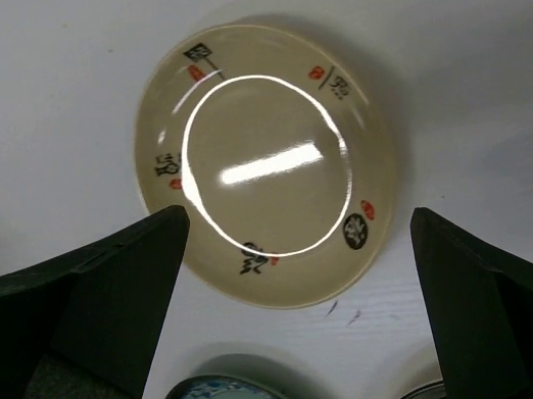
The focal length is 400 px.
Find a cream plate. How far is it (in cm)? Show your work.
Position in the image: (261, 137)
Edge pixels: (181, 44), (350, 283)
Span in the image = sqrt((350 - 181)^2 + (283 - 44)^2) = 293 px
Real span ≈ 14.7 cm
Depth = focal length * real span / span in the image = 400 * 14.7 / 293 = 20.1 cm
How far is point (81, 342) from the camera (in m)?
0.083
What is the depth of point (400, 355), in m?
0.217
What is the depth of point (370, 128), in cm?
18.3
